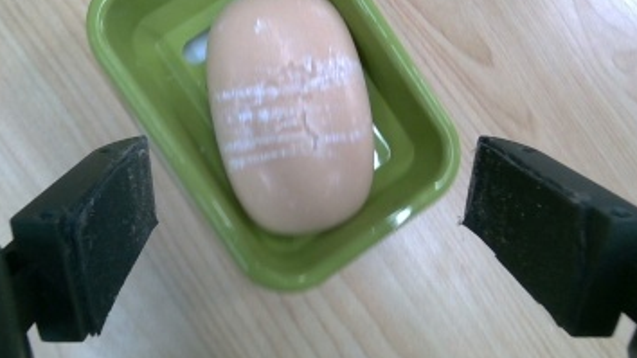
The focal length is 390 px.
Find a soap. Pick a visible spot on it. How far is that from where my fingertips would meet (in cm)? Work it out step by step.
Where the fingertips would meet: at (319, 175), depth ≈ 11.2 cm
Soap: at (290, 114), depth ≈ 12.8 cm
Ahead = object depth - fingertip depth = 12.8 - 11.2 = 1.6 cm
Right of the fingertips ≈ -0.8 cm
Down from the fingertips ≈ -1.9 cm
Distance = √(ahead² + right² + down²) = √(1.6² + (-0.8)² + (-1.9)²) = 2.6 cm
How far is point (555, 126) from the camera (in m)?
0.178
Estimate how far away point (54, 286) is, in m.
0.065
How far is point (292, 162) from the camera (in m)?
0.130
